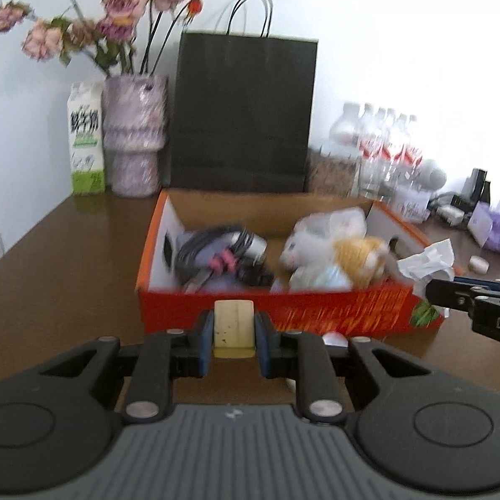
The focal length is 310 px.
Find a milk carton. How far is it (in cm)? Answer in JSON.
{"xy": [85, 110], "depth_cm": 53.3}
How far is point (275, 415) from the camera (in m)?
0.056
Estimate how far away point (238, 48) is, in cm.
49.1
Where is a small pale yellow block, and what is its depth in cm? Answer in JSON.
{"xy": [234, 316], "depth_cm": 13.2}
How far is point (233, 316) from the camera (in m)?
0.132
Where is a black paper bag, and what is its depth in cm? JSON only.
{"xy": [243, 91], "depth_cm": 52.2}
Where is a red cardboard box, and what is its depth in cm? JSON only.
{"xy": [385, 309], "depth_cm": 26.6}
